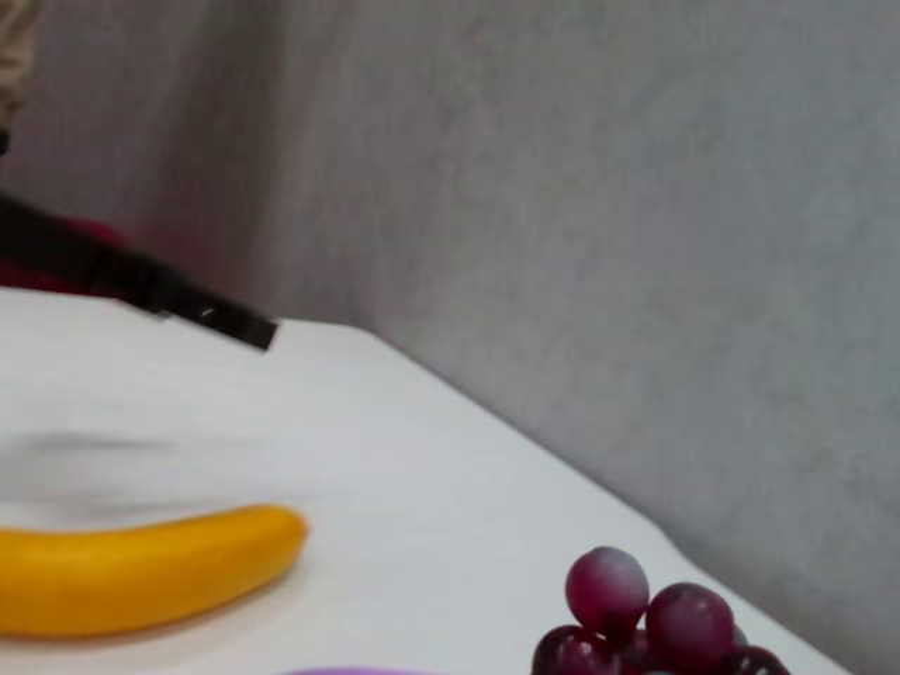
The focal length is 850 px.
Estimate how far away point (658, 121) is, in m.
0.697
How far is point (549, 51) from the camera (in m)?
0.796
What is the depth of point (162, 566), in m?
0.356
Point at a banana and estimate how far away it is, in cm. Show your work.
Position in the image: (71, 584)
Endpoints: (149, 527), (158, 625)
Span in the image = sqrt((158 - 149)^2 + (625 - 527)^2) = 98 px
True span: about 4.1 cm
Distance = focal length * true span / span in the image = 850 * 4.1 / 98 = 35.6 cm
